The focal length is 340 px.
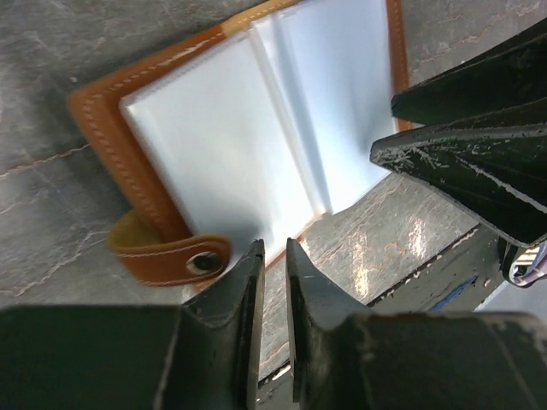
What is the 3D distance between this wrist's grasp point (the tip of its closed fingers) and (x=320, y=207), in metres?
0.041

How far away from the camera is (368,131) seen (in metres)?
0.178

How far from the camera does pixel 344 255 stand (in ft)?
0.694

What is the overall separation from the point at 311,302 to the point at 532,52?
5.39 inches

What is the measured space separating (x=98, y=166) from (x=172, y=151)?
0.025m

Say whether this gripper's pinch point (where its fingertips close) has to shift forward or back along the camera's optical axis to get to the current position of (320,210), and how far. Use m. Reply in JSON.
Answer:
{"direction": "forward", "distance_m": 0.028}

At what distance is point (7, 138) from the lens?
9.9 cm

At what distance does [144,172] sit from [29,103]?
0.038m

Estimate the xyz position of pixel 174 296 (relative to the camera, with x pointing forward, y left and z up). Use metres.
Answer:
(0.149, 0.046, -0.041)

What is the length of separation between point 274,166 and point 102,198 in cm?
7.0

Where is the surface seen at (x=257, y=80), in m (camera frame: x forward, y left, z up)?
(0.132, 0.008, 0.050)

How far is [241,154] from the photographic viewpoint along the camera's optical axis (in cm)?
13.8

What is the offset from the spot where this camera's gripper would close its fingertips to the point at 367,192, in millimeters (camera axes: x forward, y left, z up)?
(44, -53, 27)

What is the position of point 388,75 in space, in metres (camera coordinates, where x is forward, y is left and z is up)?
(0.176, -0.058, 0.069)

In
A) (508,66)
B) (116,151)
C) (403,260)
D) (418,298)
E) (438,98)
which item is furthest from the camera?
(418,298)

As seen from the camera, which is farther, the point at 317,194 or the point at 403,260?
the point at 403,260

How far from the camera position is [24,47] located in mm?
95

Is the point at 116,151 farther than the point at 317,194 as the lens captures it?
No

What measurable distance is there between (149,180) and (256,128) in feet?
0.156

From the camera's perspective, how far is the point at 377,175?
19.4cm

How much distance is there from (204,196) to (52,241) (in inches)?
2.14

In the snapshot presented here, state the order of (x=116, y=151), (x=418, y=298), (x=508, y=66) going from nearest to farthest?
(x=116, y=151), (x=508, y=66), (x=418, y=298)

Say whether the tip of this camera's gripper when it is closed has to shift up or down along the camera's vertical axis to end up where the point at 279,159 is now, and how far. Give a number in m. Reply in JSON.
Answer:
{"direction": "up", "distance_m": 0.041}

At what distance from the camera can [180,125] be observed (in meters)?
0.119

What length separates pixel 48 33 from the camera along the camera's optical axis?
3.83 inches

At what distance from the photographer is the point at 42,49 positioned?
9.7 cm

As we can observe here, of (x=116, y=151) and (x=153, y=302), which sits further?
(x=153, y=302)
